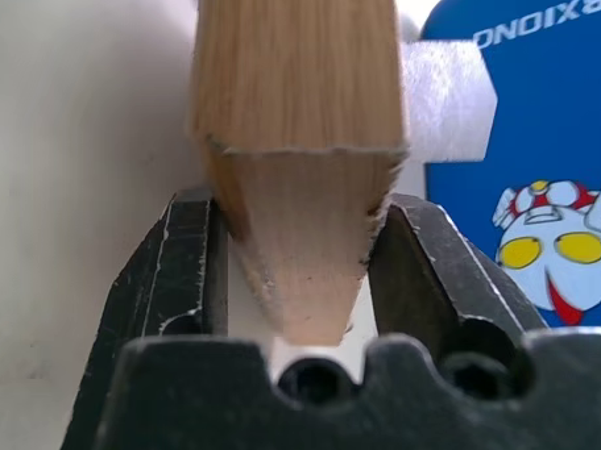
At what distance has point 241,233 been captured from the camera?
3.53 inches

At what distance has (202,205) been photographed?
9.0 centimetres

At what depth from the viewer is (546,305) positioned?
9.95 inches

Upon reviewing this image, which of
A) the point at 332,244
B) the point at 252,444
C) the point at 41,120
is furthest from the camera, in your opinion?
the point at 41,120

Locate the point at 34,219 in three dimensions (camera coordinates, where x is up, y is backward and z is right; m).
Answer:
(0.001, -0.120, -0.063)

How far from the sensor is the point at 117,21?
15.3 cm

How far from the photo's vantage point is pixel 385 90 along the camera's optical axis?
0.216ft

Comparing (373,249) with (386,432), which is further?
(373,249)

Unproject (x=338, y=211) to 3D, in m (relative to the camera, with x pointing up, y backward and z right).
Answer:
(0.002, -0.078, 0.005)

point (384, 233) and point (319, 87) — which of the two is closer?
point (319, 87)

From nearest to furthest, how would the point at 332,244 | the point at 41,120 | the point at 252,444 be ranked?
the point at 252,444, the point at 332,244, the point at 41,120

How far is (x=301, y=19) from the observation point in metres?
0.068

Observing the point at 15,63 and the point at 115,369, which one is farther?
the point at 15,63

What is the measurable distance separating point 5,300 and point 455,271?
0.095 metres

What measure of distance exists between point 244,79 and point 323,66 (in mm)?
10

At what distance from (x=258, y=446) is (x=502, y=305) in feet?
0.118

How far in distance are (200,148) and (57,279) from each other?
7.4cm

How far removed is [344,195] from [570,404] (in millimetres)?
36

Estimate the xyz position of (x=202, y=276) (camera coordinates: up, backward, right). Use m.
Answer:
(-0.007, -0.071, -0.013)

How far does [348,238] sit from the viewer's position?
8.7 cm

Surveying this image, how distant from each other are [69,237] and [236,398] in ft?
0.287

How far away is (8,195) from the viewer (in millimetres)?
116

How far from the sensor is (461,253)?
7.8 cm
